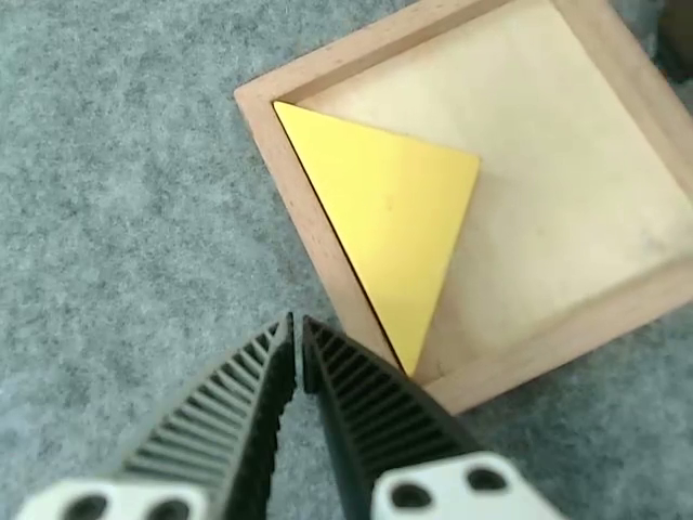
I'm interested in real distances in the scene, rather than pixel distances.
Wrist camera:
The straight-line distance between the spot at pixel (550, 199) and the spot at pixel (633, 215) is 1 inch.
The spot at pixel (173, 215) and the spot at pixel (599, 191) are 5 inches apart.
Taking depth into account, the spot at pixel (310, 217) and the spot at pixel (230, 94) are 2 inches apart.
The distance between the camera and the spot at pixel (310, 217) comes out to 6 inches.
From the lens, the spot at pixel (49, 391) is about 6 inches away.
